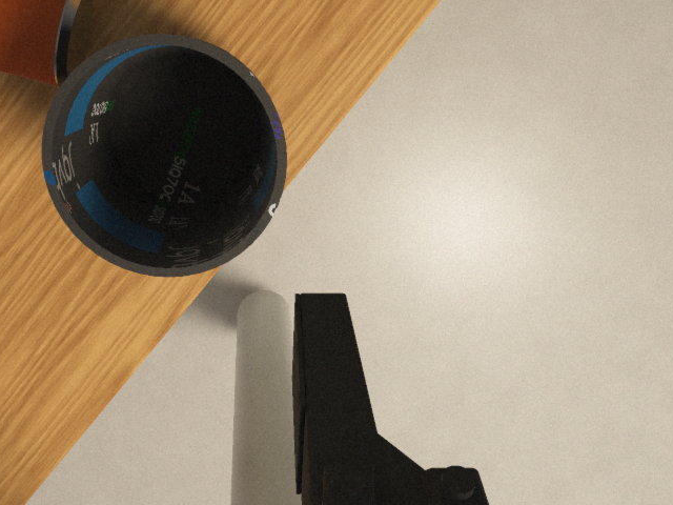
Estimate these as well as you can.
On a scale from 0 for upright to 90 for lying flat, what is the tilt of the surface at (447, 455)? 90°
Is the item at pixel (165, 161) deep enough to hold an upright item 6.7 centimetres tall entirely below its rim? yes
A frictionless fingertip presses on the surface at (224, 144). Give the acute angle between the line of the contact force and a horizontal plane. 90°
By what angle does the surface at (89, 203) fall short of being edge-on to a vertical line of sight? 1°
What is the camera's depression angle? 72°
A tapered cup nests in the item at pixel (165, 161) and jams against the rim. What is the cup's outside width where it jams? 9.4 centimetres
